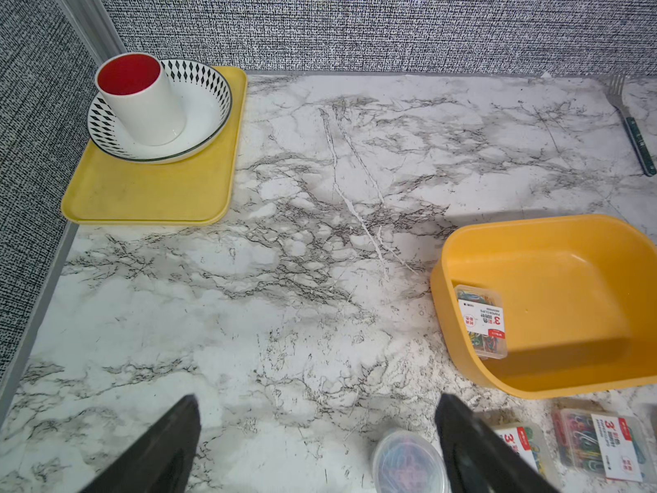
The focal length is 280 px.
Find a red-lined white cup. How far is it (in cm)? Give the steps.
Position in the image: (130, 79)
Endpoints: (115, 115), (169, 81)
Apparent size = sqrt((169 - 115)^2 + (115 - 81)^2) = 64 px
Real size: about 8.1 cm
Distance = focal length * real size / apparent size = 280 * 8.1 / 64 = 35.4 cm
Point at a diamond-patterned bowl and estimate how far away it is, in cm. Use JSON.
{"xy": [199, 84], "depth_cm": 44.1}
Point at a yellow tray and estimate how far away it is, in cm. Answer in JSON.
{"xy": [117, 190], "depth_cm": 37.7}
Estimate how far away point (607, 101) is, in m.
0.485
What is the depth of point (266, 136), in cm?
43.0
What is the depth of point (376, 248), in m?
0.357
